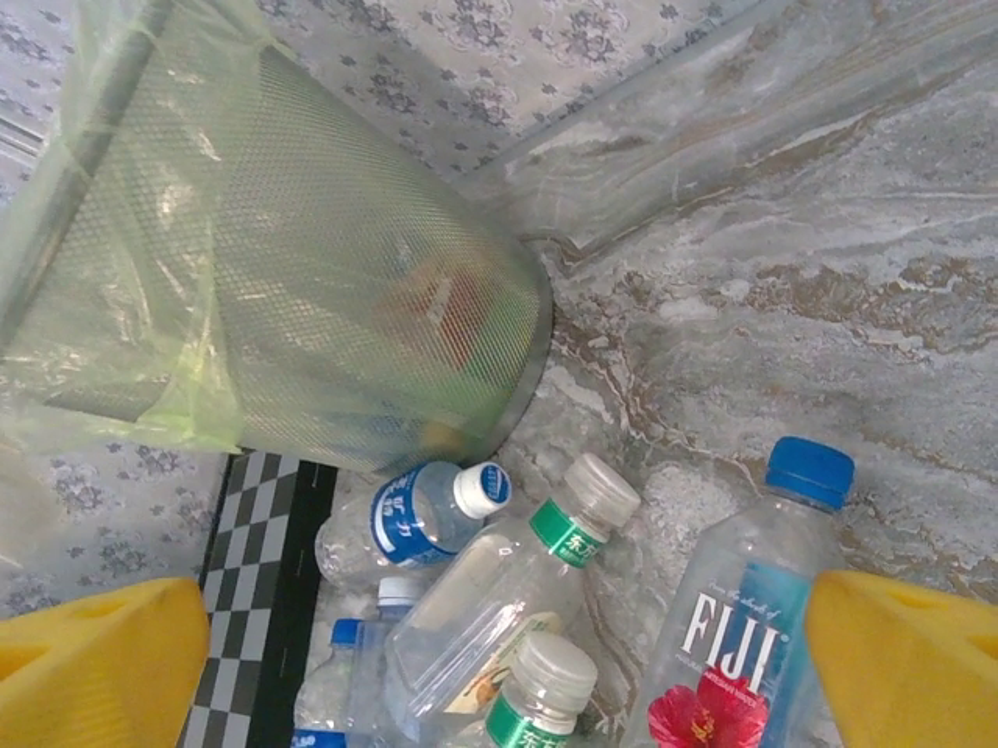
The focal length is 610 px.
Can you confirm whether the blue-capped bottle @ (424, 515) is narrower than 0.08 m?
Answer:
yes
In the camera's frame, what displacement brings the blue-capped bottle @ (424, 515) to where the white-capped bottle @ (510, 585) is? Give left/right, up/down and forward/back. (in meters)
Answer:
right: 0.052 m / down: 0.022 m / back: 0.061 m
